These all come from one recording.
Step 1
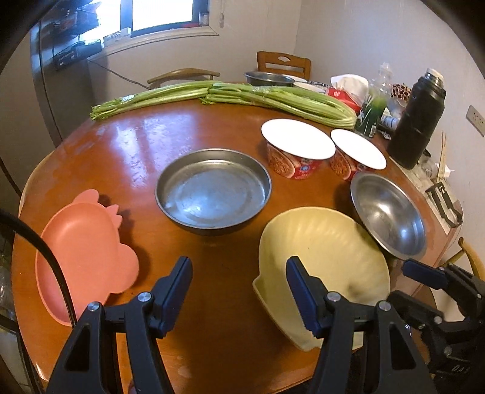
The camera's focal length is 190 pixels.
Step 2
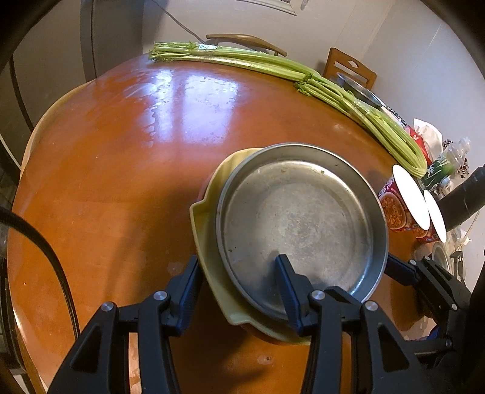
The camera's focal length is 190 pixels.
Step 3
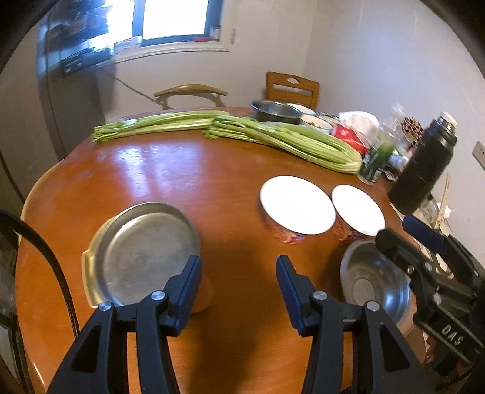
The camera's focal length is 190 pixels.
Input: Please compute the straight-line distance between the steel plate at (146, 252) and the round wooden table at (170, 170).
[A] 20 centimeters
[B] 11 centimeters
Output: A
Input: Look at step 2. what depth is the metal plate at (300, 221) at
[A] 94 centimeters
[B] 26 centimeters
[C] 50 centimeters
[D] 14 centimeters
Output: D
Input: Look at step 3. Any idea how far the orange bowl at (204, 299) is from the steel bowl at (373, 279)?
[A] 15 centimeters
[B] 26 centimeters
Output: B
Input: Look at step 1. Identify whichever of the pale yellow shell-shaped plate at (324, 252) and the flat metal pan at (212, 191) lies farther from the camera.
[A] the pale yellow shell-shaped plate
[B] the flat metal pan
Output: B
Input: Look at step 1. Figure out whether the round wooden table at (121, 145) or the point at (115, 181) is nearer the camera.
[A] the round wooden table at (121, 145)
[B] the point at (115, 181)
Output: B
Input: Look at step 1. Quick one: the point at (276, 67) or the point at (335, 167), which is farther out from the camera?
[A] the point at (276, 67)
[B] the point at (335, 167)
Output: A
